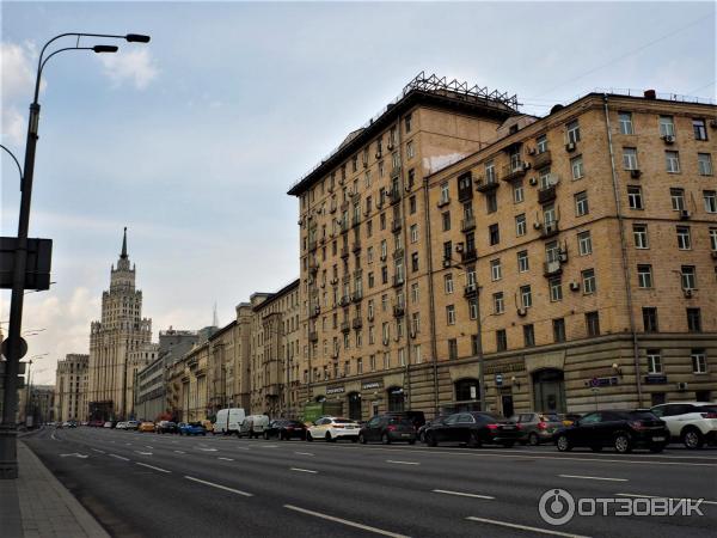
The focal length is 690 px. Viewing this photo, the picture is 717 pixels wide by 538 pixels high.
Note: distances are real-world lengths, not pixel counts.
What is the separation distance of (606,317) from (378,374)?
24.3 m

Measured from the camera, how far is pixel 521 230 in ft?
149

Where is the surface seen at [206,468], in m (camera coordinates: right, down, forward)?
(-4.48, 5.85, 20.23)

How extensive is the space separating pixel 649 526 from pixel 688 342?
33464 mm

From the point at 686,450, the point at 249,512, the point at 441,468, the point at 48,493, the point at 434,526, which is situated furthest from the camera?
the point at 686,450

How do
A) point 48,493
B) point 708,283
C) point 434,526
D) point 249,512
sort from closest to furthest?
point 434,526
point 249,512
point 48,493
point 708,283

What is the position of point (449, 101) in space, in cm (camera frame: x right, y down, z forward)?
(752, -1380, 5662)

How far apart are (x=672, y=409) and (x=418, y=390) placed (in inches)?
1115

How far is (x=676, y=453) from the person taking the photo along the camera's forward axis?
2091 cm

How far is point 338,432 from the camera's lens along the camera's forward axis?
131 feet

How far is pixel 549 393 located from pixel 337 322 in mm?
29274

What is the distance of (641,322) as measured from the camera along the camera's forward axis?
38.0 meters

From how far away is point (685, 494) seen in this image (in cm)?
1071

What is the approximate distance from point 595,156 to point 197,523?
3598 cm

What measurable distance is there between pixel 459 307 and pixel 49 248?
36777 millimetres

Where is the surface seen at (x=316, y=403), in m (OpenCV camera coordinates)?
(-3.85, 12.19, 62.44)

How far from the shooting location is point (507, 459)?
760 inches

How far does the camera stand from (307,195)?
77250 mm

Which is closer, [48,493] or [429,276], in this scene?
[48,493]

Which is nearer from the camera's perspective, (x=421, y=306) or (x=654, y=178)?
(x=654, y=178)

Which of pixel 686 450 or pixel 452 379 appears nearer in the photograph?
pixel 686 450

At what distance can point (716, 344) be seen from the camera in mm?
38719

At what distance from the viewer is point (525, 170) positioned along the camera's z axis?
45.2 metres
